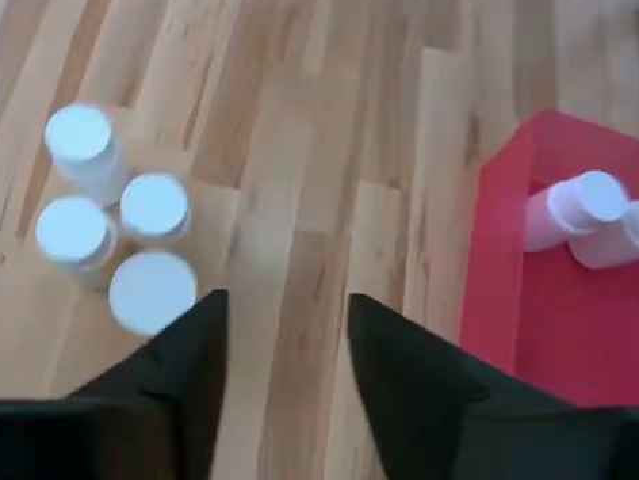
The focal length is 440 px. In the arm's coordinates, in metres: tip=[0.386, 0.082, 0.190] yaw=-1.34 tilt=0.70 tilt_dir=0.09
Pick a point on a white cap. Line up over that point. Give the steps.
White cap: pixel (153, 285)
Where the gripper would land: (237, 367)
Error right in the picture ~ -0.050 m
Error up in the picture ~ 0.037 m
Picture right, in the arm's axes = (cos(yaw), sin(yaw)) = (cos(-1.34), sin(-1.34)) = (0.229, -0.973)
Picture up, in the arm's axes = (-sin(yaw), cos(yaw)) = (0.973, 0.229)
Move = error right * picture right + error up * picture up = -0.050 * (0.229, -0.973) + 0.037 * (0.973, 0.229) = (0.025, 0.057) m
New position = tip + move = (0.386, 0.082) + (0.025, 0.057) = (0.411, 0.139) m
Distance to move = sqrt(0.025**2 + 0.057**2) = 0.062 m
Lined up to begin with (within 0.02 m)? 0.062 >= 0.02, so no
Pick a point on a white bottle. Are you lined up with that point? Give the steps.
White bottle: pixel (581, 204)
Where the gripper would land: (237, 367)
Error right in the picture ~ 0.218 m
Error up in the picture ~ 0.099 m
Picture right, in the arm's axes = (cos(yaw), sin(yaw)) = (cos(-1.34), sin(-1.34)) = (0.229, -0.973)
Picture up, in the arm's axes = (-sin(yaw), cos(yaw)) = (0.973, 0.229)
Move = error right * picture right + error up * picture up = 0.218 * (0.229, -0.973) + 0.099 * (0.973, 0.229) = (0.146, -0.189) m
New position = tip + move = (0.386, 0.082) + (0.146, -0.189) = (0.532, -0.107) m
Distance to move = sqrt(0.146**2 + (-0.189)**2) = 0.239 m
Lined up (within 0.02 m)? 0.239 >= 0.02, so no
